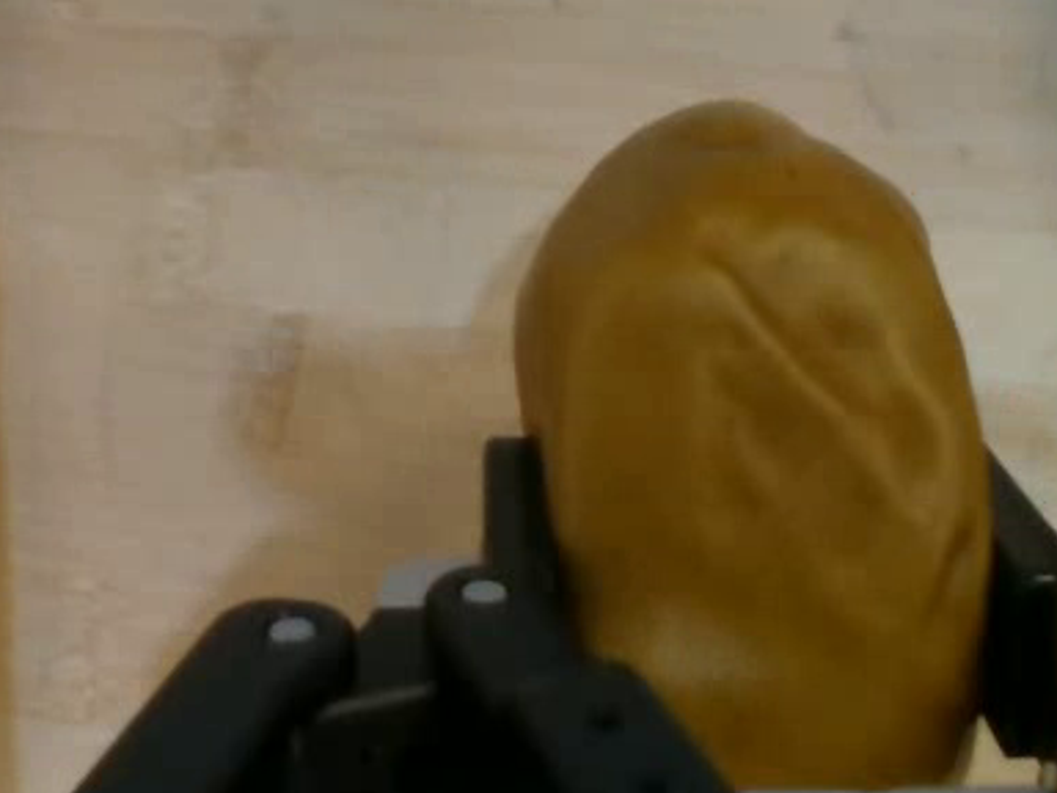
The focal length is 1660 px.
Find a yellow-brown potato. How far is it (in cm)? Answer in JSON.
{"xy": [758, 436], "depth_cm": 15.0}
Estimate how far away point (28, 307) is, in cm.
29.3
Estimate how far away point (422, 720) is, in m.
0.134
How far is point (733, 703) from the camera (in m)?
0.145
